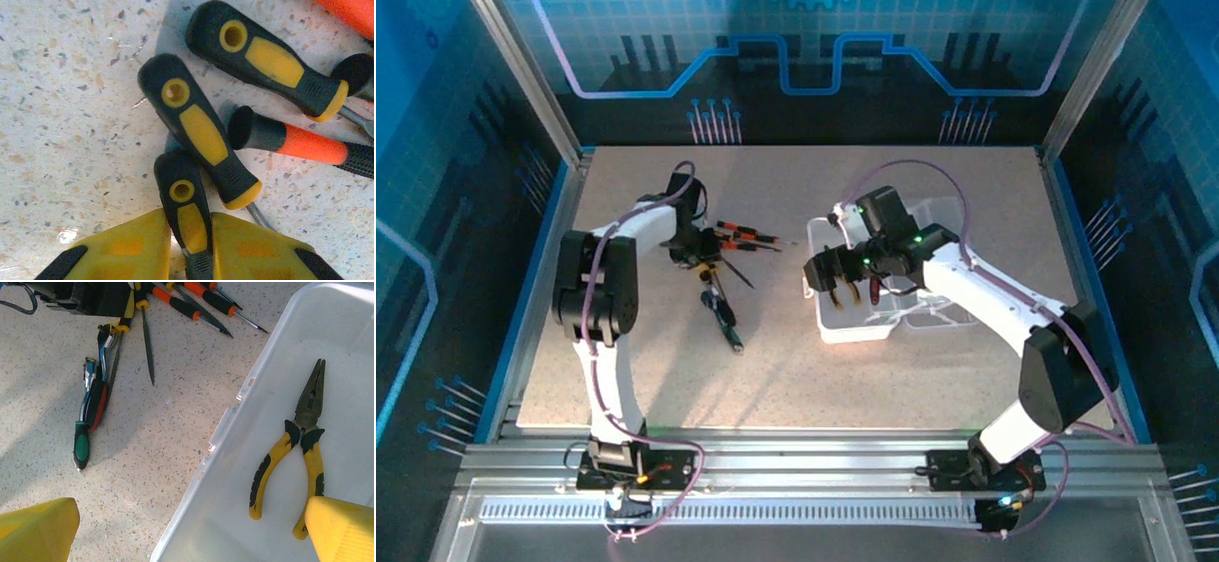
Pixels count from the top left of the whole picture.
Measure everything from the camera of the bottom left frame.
Is the case at (351, 369) on the left or right of the gripper as seen in the photo?
right

The case at (351, 369) — how far ahead of the fingertips along the approach axis, in centimetres? Roughly is fine. Just the number.
14

